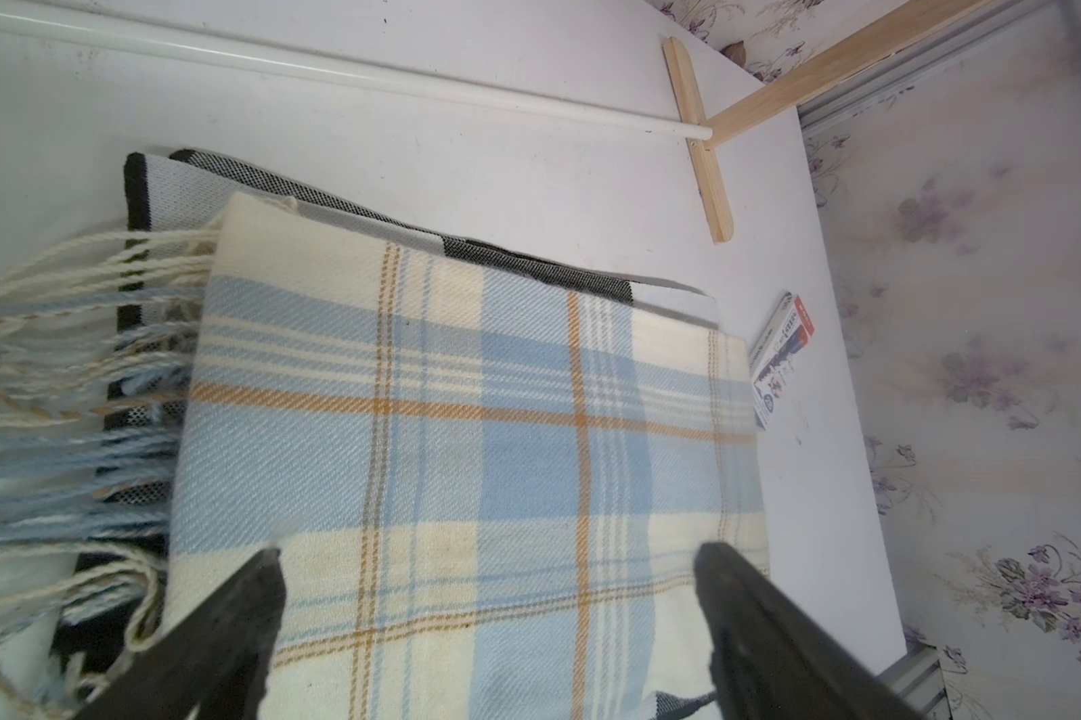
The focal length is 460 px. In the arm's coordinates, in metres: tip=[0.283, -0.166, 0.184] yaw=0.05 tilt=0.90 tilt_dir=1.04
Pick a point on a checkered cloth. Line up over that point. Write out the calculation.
Checkered cloth: pixel (484, 436)
Where the gripper would land: (321, 494)
Offset right in the image: about 0.088 m
Offset up in the image: about 0.023 m
Image right, in the arm's axes = (cos(yaw), sin(yaw)) = (cos(0.05), sin(0.05)) = (0.999, 0.050)
Image up, in the arm's axes = (-sin(yaw), cos(yaw)) = (-0.050, 0.999)
Move = offset right * image right + offset up * image up = 0.088 * (0.999, 0.050) + 0.023 * (-0.050, 0.999) = (0.087, 0.027) m
New position = tip + move = (0.283, -0.166) + (0.087, 0.027) = (0.370, -0.139) m
Length of the move = sqrt(0.087^2 + 0.027^2) = 0.091 m
Already lined up (within 0.02 m)? 0.091 >= 0.02, so no
